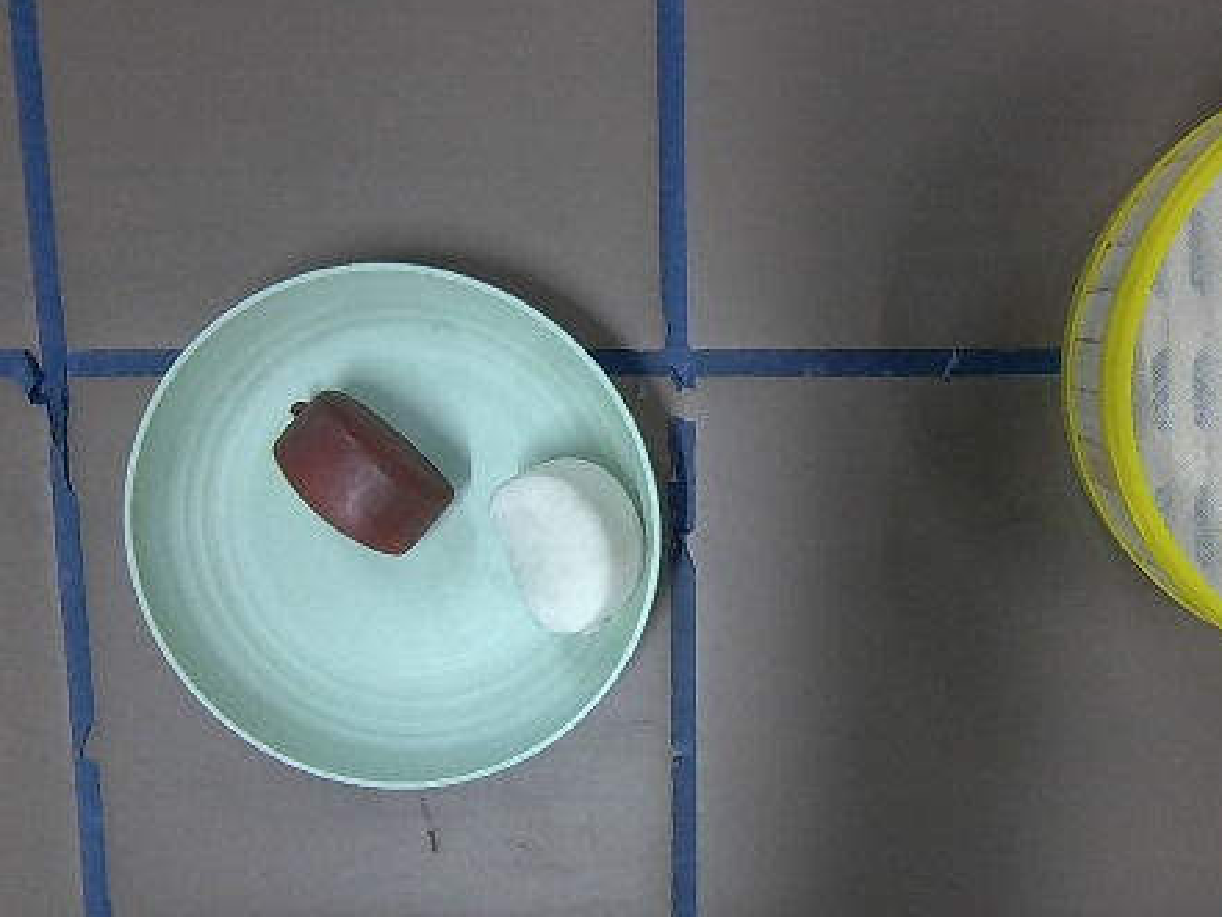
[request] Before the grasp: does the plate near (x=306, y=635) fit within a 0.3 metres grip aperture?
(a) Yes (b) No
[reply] a
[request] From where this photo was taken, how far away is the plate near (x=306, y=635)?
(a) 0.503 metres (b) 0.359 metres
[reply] a
